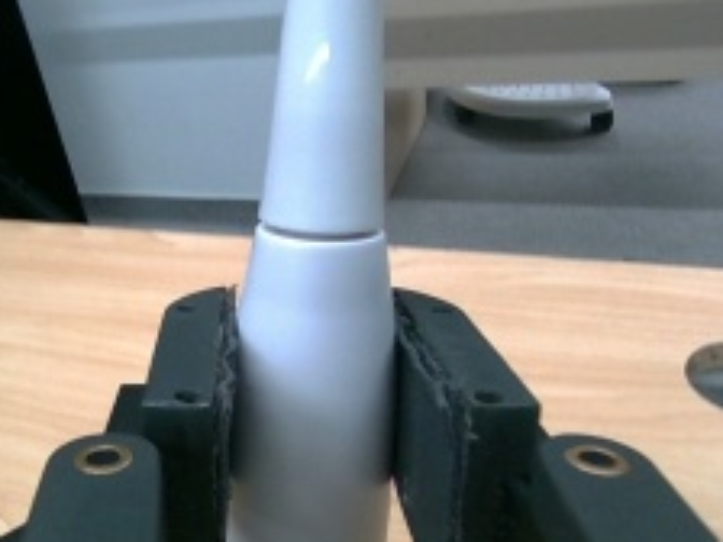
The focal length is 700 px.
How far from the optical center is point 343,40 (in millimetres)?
86

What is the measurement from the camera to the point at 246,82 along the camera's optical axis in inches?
54.70

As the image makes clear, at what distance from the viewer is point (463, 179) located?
1709 mm

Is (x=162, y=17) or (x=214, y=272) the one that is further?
(x=162, y=17)

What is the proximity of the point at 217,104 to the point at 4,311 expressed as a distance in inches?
41.76

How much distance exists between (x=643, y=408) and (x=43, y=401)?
0.971 feet

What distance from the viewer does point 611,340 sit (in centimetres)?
36.5

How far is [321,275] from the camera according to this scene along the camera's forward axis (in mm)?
87

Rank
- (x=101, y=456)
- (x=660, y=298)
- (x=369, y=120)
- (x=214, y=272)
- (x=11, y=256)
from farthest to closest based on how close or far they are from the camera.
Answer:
(x=11, y=256), (x=214, y=272), (x=660, y=298), (x=369, y=120), (x=101, y=456)

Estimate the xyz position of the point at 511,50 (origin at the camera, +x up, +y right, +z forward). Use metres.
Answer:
(0.382, 0.252, 1.288)

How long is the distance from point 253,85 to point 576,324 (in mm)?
1132

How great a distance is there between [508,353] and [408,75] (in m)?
1.081

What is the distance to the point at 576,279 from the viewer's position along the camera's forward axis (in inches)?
16.06

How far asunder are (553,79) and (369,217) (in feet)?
4.267

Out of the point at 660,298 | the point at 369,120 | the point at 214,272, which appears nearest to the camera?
the point at 369,120

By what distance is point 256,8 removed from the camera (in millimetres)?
1301

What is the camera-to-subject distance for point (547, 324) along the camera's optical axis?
14.93 inches

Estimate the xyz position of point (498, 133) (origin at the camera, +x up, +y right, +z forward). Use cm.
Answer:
(34.6, 33.7, 187.3)

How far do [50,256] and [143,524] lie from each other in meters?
0.477

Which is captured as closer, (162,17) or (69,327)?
(69,327)

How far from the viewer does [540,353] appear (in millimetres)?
362

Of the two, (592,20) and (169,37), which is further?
(169,37)

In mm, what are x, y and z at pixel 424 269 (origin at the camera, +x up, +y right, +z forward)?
(1, 35, 428)
